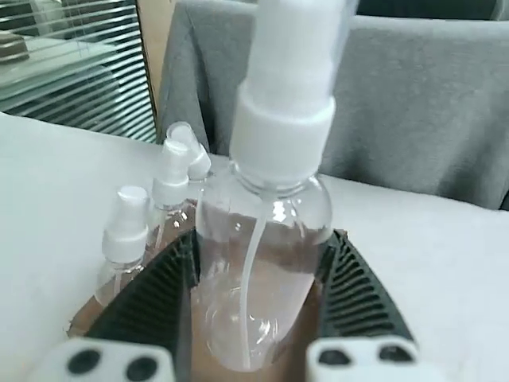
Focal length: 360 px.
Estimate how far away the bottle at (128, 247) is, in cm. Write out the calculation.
True size: about 2.2 cm
Endpoints: (102, 243), (144, 250)
Size in the image = sqrt((144 - 102)^2 + (250 - 243)^2) = 43 px
Distance from the camera = focal length * true size / size in the image = 360 * 2.2 / 43 = 18.4 cm
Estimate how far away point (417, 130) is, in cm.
43.1
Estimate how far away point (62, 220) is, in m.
0.380
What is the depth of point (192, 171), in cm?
25.4
